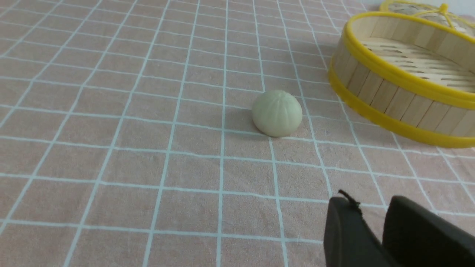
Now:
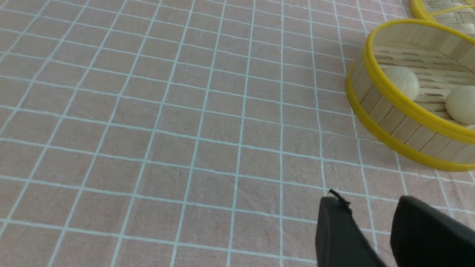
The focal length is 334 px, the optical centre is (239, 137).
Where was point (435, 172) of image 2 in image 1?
[437, 149]
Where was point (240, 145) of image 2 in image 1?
[223, 129]
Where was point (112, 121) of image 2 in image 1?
[74, 110]
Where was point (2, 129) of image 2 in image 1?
out of view
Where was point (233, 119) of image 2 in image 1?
[213, 106]
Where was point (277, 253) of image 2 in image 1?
[278, 235]
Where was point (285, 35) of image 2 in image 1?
[260, 37]
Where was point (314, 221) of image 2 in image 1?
[316, 201]
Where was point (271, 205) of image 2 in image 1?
[264, 186]
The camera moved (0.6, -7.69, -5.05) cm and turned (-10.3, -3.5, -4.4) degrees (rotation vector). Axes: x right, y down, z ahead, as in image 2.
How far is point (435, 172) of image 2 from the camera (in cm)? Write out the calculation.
Same point in image 1: (437, 149)
Lens distortion: small
Without the rotation = (437, 149) rotated by (10.3, 3.5, 4.4) degrees = (468, 105)
Disparity in y = 105 − 172 = -67 px
Pixels from centre = 105 − 137 = -32 px
Depth = (focal length × move down − pixels from centre × move ahead) / disparity = (334 × (-7.69) − (-32) × (-5.05)) / (-67) = (-2568.46 − 161.6) / (-67) = -2730.06 / (-67) = 40.7 cm
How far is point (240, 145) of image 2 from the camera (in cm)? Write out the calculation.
Same point in image 1: (223, 129)
Lens distortion: small
Without the rotation = (223, 129) rotated by (10.3, 3.5, 4.4) degrees = (246, 68)
Disparity in y = 68 − 145 = -77 px
Pixels from centre = 68 − 137 = -69 px
Depth = (focal length × move down − pixels from centre × move ahead) / disparity = (334 × (-7.69) − (-69) × (-5.05)) / (-77) = (-2568.46 − 348.45) / (-77) = -2916.91 / (-77) = 37.9 cm
